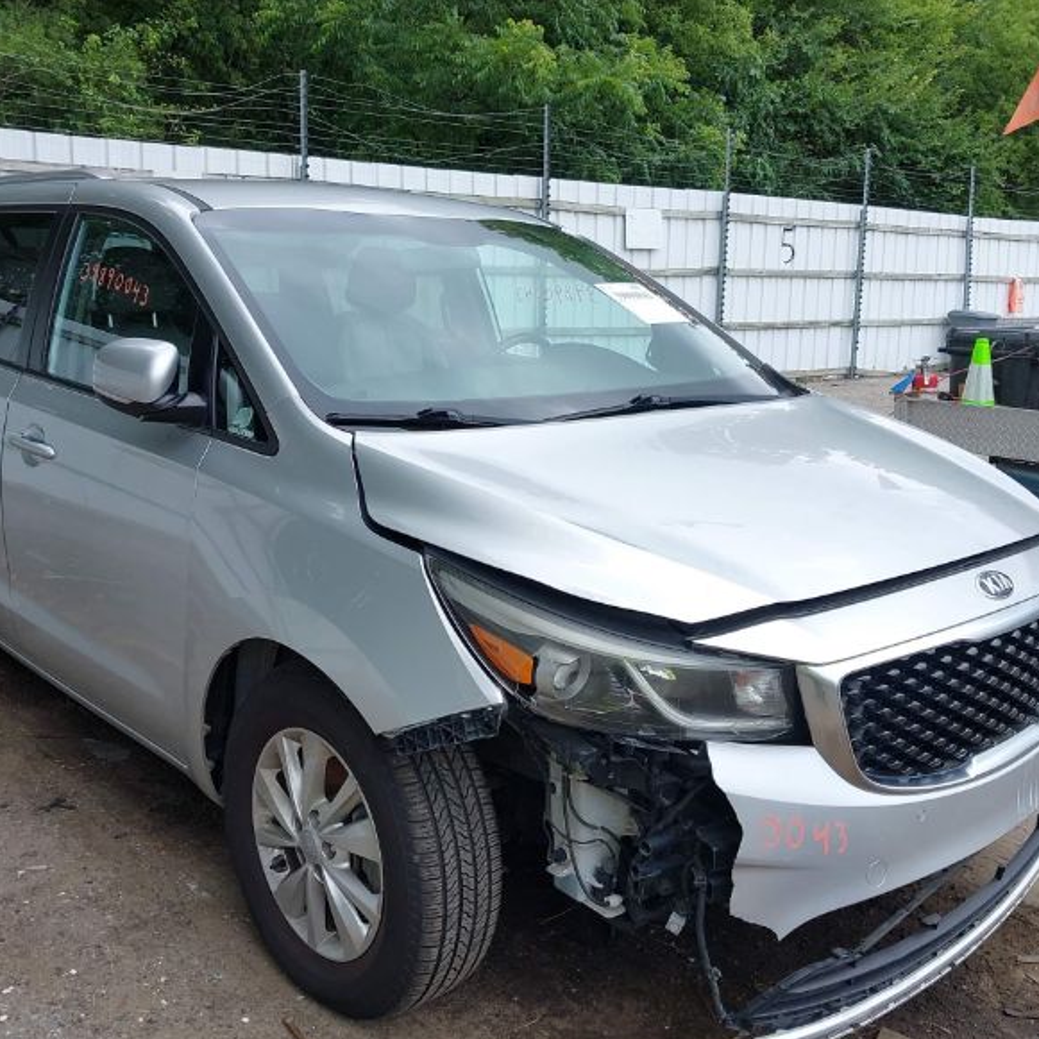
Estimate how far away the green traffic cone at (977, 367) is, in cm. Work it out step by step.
Opposite edges: (978, 337), (978, 406)
Real span ≈ 33.8 cm
Span in the image = 406 - 337 = 69 px
Focal length ≈ 1240 px
Distance = focal length · real span / span in the image = 1240 · 33.8 / 69 = 607.4 cm
